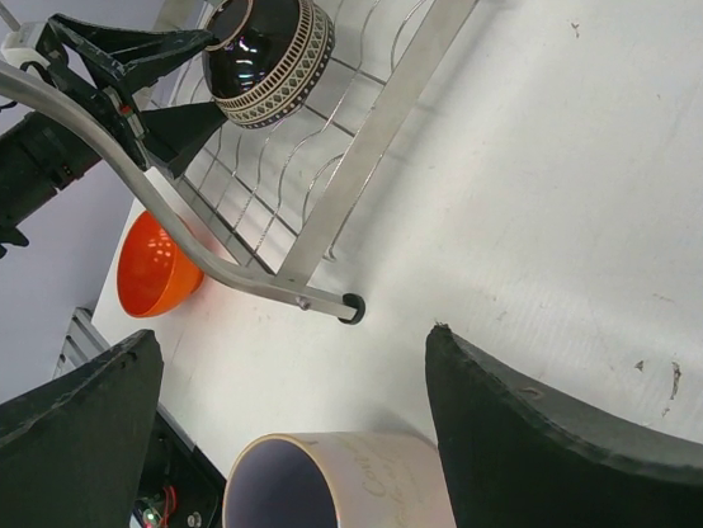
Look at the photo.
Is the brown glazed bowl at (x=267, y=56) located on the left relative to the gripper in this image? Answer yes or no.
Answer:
Yes
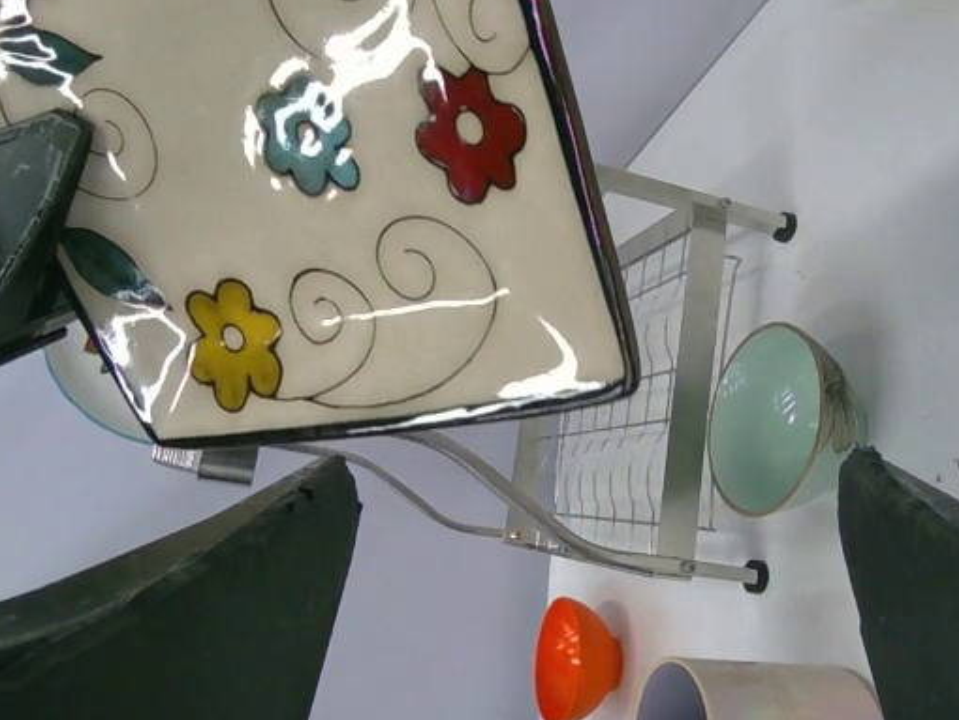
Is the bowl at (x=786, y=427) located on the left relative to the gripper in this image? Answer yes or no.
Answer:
No
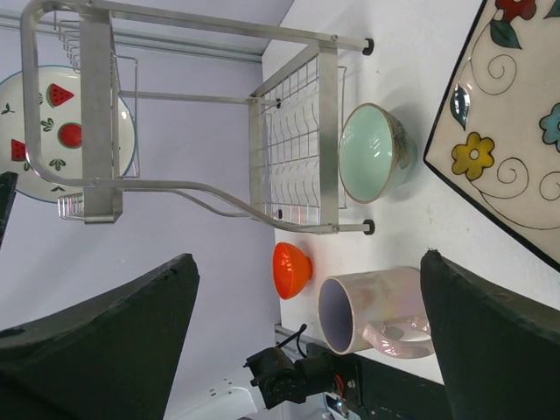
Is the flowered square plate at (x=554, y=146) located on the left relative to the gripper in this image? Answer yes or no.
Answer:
No
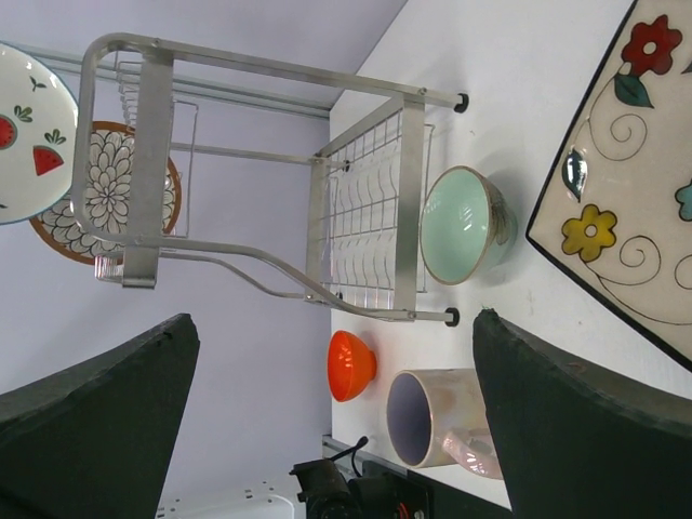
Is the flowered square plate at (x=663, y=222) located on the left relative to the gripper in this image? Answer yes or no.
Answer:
No
